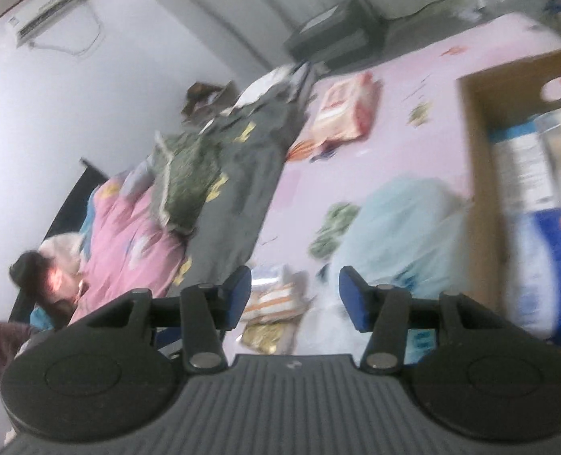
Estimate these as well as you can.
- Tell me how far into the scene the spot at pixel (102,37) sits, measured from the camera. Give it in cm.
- Approximately 219 centimetres.
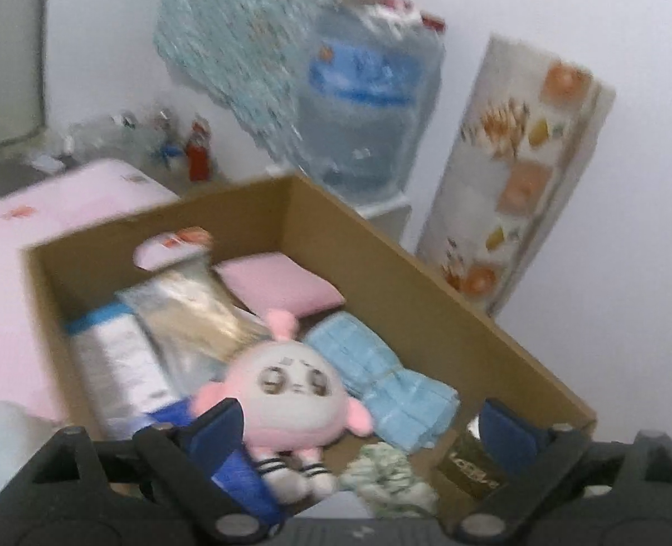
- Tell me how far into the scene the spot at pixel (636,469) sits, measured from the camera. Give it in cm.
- Approximately 6 centimetres.
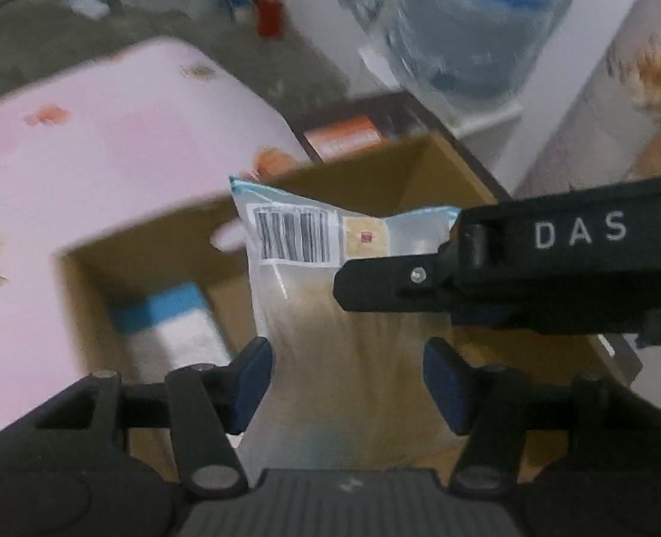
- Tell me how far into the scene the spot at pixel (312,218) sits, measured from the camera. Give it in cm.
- Approximately 17 centimetres.
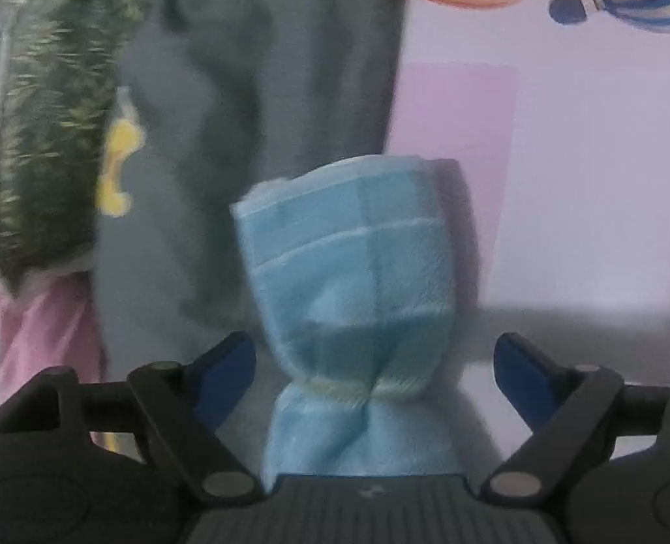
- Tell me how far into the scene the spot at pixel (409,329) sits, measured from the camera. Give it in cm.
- Approximately 16 centimetres.
